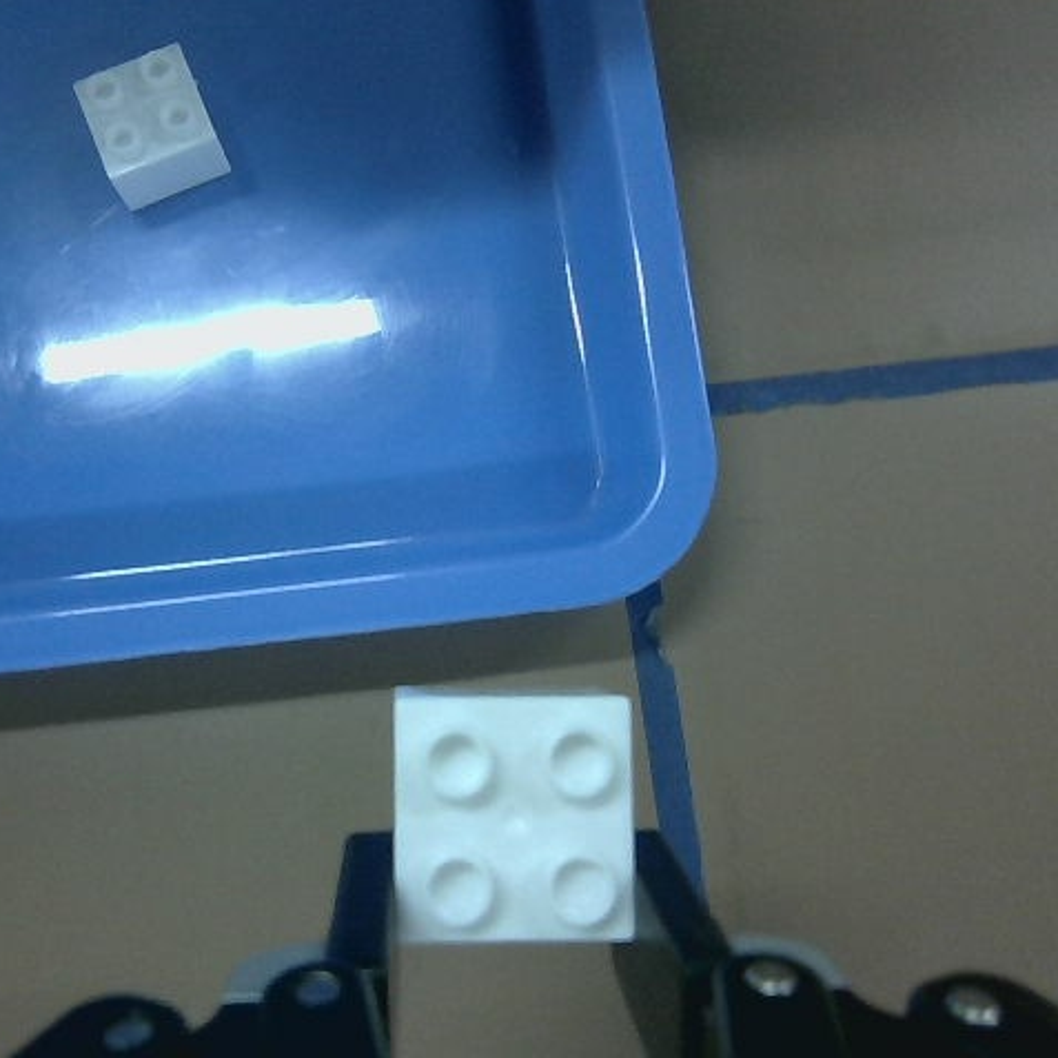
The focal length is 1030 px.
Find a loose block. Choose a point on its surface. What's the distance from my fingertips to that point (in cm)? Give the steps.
Where the fingertips would meet: at (506, 897), depth ≈ 16.0 cm
Loose block: at (151, 120), depth ≈ 28.2 cm
Forward = object depth - fingertip depth = 28.2 - 16.0 = 12.2 cm
Right of the fingertips ≈ -8.8 cm
Down from the fingertips ≈ -16.8 cm
Total distance = √(forward² + right² + down²) = √(12.2² + (-8.8)² + (-16.8)²) = 22.6 cm
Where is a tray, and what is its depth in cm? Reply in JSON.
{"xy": [271, 482], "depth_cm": 28.4}
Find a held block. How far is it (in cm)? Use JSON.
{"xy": [515, 817], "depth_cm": 13.6}
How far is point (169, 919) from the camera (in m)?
0.269
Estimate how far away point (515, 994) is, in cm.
26.2
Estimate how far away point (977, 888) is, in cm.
26.2
